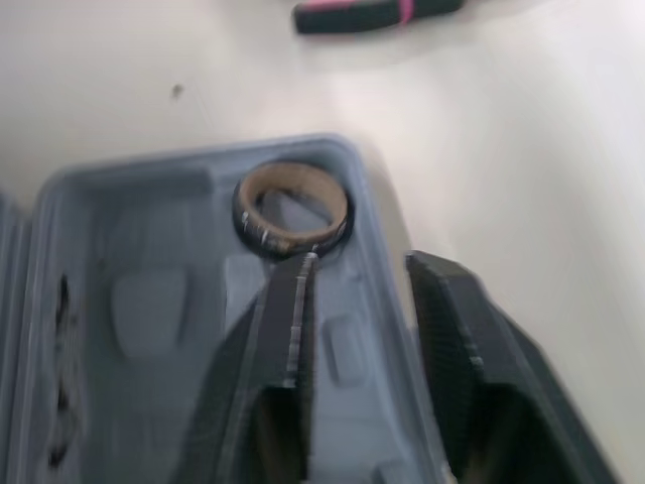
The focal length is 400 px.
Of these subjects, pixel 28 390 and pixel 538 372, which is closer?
pixel 538 372

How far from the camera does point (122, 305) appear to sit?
0.440 ft

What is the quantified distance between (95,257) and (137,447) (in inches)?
2.60

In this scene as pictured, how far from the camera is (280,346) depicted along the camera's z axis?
0.06 meters

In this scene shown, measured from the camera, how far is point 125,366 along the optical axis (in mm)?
128

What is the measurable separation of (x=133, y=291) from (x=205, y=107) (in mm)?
93

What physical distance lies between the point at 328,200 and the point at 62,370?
10.4 cm

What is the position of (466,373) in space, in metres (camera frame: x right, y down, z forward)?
(0.023, 0.021, 0.062)

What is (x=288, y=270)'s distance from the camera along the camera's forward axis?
80mm

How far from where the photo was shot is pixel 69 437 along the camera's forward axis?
117 millimetres

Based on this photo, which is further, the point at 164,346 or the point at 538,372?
the point at 164,346

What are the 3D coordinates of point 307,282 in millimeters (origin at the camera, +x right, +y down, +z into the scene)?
(-3, 8, 77)

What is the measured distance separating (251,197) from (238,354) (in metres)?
0.09

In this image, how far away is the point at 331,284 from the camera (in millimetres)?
141

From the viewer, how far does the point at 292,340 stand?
0.206 ft

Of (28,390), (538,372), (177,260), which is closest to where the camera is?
(538,372)

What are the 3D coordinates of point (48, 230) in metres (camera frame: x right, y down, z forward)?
(-0.093, -0.004, 0.133)

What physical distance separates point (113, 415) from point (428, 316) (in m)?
0.10

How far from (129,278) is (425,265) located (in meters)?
0.10

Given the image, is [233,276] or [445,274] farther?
[233,276]

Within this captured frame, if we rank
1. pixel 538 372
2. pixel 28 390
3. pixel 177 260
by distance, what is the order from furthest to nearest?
pixel 177 260, pixel 28 390, pixel 538 372

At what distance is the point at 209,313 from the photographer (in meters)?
0.14

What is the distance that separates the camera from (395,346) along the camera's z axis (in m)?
0.13
